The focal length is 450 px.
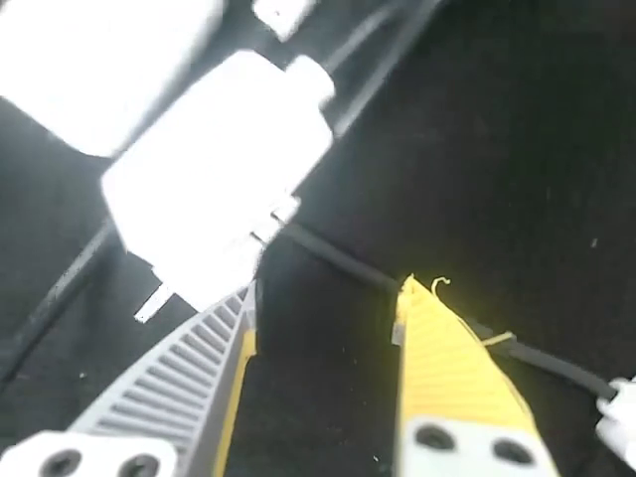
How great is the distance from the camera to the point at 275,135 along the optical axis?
0.326ft

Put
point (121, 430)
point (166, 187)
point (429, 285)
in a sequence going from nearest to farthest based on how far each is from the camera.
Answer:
point (121, 430) → point (166, 187) → point (429, 285)

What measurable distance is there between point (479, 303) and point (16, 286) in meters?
0.128

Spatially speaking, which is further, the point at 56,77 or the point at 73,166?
the point at 73,166

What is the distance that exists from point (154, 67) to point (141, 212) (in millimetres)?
32

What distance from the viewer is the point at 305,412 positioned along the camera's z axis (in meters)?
0.135

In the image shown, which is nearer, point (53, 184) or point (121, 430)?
point (121, 430)

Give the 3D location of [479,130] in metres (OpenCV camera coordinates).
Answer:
(0.047, -0.027, 0.122)

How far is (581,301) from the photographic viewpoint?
0.135 m

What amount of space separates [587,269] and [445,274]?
4.3 centimetres

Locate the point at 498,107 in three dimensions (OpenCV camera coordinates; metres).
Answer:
(0.051, -0.033, 0.122)

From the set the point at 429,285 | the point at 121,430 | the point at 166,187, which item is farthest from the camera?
the point at 429,285

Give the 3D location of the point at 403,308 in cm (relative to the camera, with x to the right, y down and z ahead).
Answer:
(2.4, 1.9, 11.3)

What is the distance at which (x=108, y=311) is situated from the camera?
12.4 cm

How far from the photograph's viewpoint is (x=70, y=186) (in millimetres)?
116

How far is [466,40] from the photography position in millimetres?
117

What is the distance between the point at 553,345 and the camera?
0.137 m

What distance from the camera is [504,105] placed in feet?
0.399

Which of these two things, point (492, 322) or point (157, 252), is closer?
point (157, 252)

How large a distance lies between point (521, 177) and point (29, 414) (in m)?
0.153

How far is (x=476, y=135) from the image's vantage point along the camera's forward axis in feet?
0.402

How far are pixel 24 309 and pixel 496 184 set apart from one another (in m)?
0.133

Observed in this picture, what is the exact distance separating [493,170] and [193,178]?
8.1 cm
